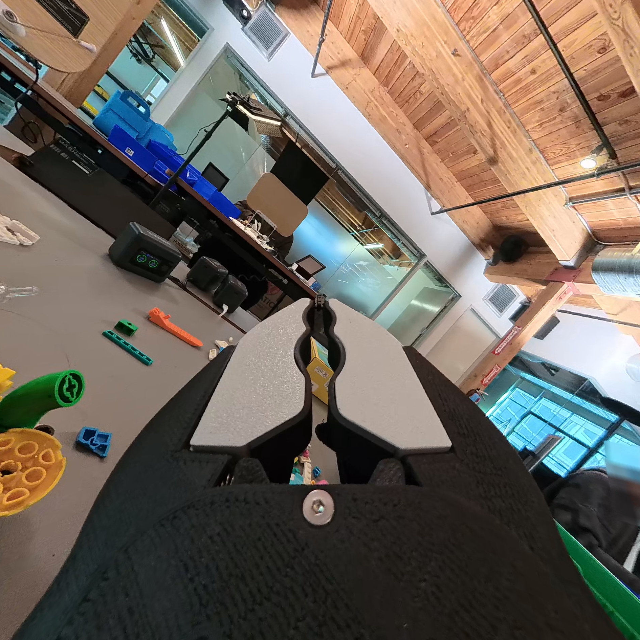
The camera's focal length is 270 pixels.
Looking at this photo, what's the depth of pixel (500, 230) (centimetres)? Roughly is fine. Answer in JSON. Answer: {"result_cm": 421}
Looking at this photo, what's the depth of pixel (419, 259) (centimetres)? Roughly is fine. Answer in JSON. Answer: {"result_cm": 433}
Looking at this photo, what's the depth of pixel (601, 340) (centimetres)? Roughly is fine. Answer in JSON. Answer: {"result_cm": 387}
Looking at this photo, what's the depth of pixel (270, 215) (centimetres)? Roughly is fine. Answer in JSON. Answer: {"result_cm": 169}
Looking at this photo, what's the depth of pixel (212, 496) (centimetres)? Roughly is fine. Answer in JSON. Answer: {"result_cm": 5}
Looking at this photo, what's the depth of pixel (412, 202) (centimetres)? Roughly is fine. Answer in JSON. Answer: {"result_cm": 401}
